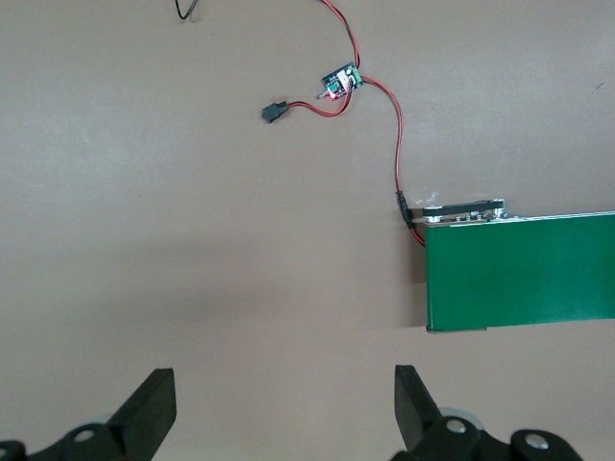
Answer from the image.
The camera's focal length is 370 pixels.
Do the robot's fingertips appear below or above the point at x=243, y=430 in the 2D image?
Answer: Above
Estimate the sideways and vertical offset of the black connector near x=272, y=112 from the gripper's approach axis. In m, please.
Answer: Left: 0.045 m, then up: 0.203 m
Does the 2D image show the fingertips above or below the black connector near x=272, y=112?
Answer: Below
